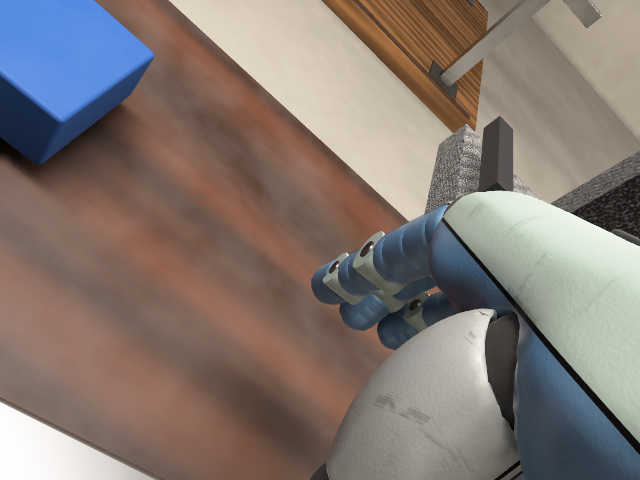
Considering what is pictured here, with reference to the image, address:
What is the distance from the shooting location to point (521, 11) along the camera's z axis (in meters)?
2.32

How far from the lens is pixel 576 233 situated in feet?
0.27

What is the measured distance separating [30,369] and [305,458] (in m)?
0.12

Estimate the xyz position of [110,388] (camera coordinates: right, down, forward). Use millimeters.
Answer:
(-77, 54, 199)

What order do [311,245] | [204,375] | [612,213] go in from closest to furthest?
[204,375]
[311,245]
[612,213]

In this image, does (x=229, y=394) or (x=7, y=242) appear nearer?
(x=7, y=242)

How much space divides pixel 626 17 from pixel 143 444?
6427mm

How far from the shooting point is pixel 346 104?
2.07 metres

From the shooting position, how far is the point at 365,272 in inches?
5.92

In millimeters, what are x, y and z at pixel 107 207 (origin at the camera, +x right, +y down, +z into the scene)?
(-93, -14, 237)

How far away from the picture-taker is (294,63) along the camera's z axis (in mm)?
1972

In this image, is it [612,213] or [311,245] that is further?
[612,213]

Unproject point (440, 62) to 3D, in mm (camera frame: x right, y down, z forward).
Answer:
(607, -895, 2739)

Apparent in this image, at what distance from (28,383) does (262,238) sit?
136mm

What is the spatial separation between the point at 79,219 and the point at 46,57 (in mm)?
64

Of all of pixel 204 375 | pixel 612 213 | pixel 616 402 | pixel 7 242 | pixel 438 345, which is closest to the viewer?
pixel 616 402

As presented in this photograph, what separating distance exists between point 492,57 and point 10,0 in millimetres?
4000

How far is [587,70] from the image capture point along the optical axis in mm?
5750

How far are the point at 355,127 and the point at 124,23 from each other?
1764 millimetres

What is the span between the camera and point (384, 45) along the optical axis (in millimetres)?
2449

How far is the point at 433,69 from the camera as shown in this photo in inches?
101.98

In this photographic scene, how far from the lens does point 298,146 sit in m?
0.35

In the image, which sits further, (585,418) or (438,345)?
(438,345)
